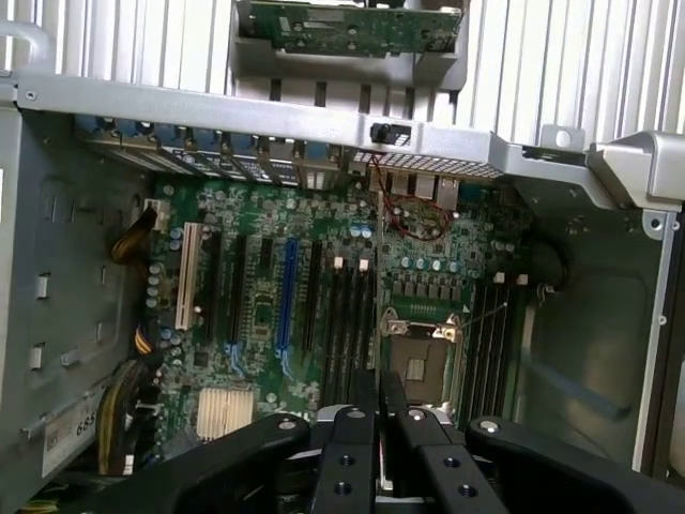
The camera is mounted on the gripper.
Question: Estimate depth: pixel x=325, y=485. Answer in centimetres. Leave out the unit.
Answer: 7.6

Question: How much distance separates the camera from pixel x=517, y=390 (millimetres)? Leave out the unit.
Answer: 373

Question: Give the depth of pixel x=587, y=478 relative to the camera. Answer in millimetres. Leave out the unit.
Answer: 81

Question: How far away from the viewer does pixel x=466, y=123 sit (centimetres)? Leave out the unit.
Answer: 38.0

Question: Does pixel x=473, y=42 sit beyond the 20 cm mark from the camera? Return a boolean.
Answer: True

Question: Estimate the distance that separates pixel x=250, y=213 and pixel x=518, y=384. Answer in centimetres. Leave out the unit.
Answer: 27.8

